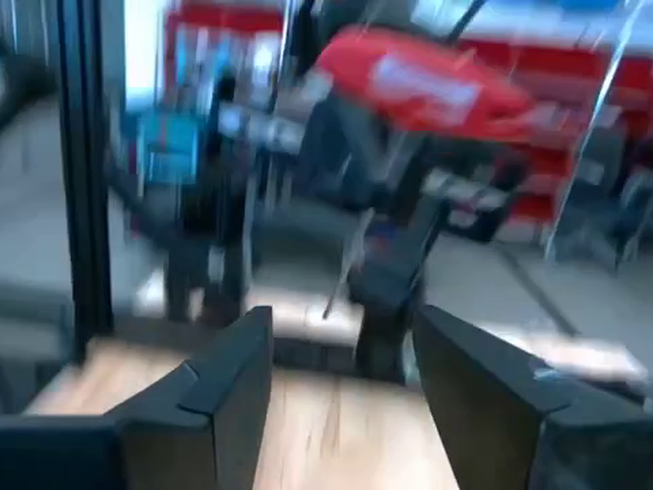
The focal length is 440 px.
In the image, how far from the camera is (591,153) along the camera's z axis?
10.575 feet

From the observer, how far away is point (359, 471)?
421 mm

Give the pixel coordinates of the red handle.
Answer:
(422, 82)

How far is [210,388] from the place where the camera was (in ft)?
0.210

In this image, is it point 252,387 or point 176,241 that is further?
point 176,241

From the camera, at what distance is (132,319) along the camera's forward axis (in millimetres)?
560

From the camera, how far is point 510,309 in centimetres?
248.5

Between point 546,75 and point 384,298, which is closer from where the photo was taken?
point 384,298

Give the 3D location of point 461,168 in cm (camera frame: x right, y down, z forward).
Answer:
(8.0, -4.5, 26.4)

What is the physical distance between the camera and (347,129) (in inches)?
8.69

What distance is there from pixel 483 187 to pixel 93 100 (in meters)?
0.391

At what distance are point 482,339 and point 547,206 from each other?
3580 mm

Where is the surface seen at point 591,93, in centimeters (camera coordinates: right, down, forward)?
(178.5, -102.6, 304.8)

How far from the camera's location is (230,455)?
0.229 ft

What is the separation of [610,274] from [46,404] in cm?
363.5

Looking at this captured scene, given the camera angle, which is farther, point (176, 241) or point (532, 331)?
point (532, 331)

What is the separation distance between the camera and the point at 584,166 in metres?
3.241

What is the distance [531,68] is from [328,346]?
10.173 ft
